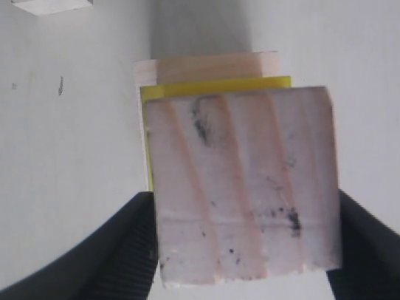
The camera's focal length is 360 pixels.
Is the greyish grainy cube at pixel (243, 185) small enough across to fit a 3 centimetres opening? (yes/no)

no

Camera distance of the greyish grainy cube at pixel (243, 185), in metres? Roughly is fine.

0.10

